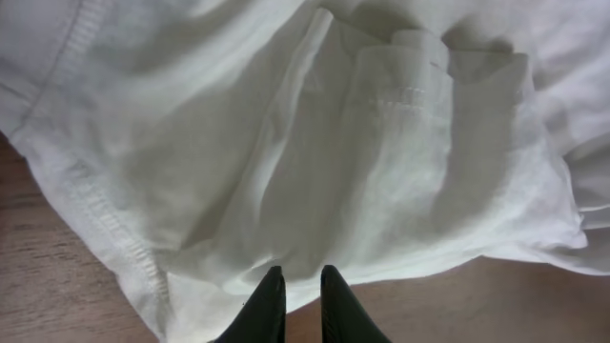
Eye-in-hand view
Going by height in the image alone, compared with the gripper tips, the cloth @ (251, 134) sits higher.
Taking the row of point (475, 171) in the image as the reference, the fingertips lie below it.
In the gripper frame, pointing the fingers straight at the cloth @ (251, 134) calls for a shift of 23 mm to the left and 27 mm up.
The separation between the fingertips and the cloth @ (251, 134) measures 68 mm.
